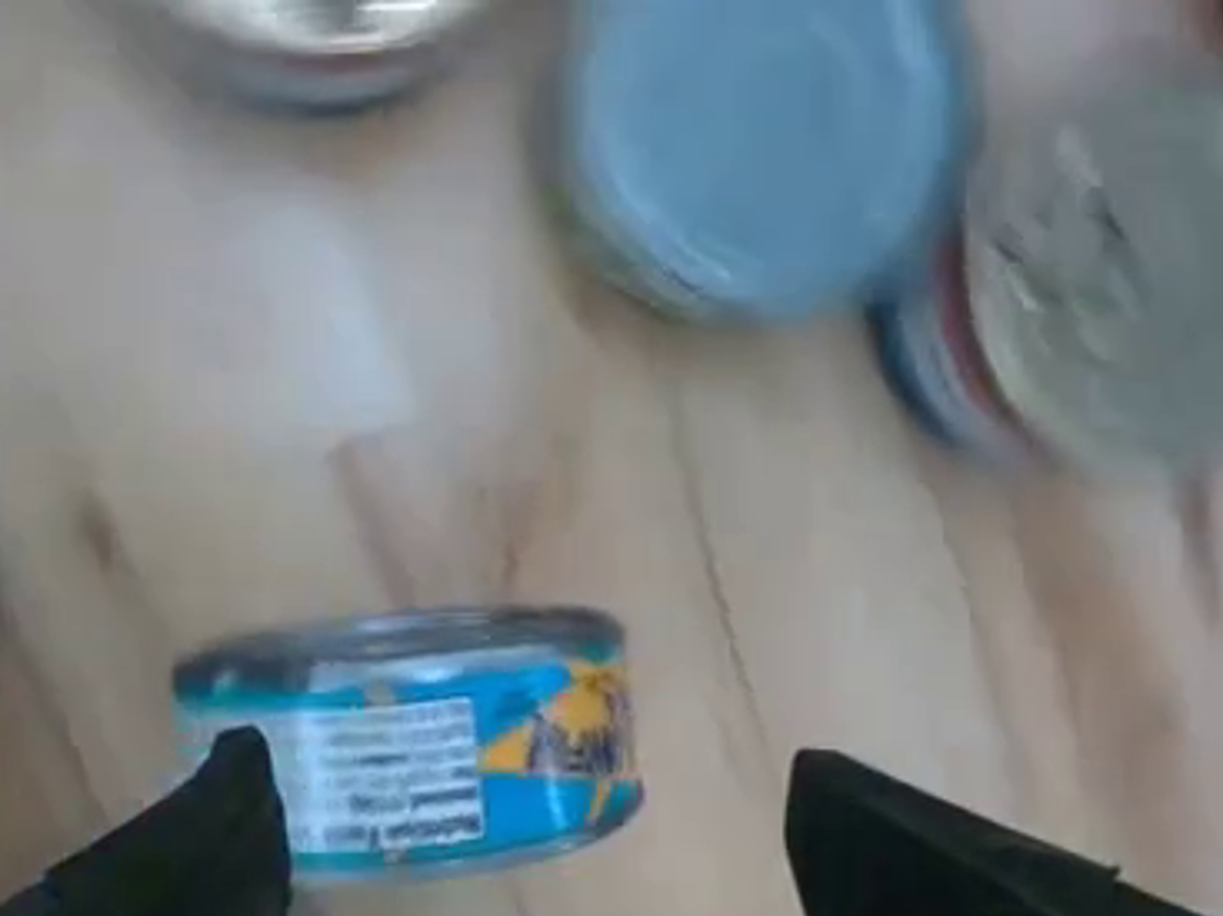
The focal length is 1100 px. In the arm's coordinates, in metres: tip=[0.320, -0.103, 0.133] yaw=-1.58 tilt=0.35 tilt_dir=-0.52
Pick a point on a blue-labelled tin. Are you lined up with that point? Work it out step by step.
Blue-labelled tin: pixel (411, 791)
Going straight down, the gripper lands at: (469, 718)
Gap right in the image ≈ -0.008 m
Gap up in the image ≈ -0.010 m
Image right, in the arm's axes = (cos(yaw), sin(yaw)) = (cos(-1.58), sin(-1.58)) = (-0.009, -1.000)
Image up, in the arm's axes = (-sin(yaw), cos(yaw)) = (1.000, -0.009)
Move = gap right * image right + gap up * image up = -0.008 * (-0.009, -1.000) + (-0.010) * (1.000, -0.009) = (-0.010, 0.008) m
New position = tip + move = (0.320, -0.103) + (-0.010, 0.008) = (0.310, -0.095) m
Distance to move = sqrt((-0.010)^2 + 0.008^2) = 0.013 m
Lined up (within 0.02 m)? 0.013 < 0.02, so yes
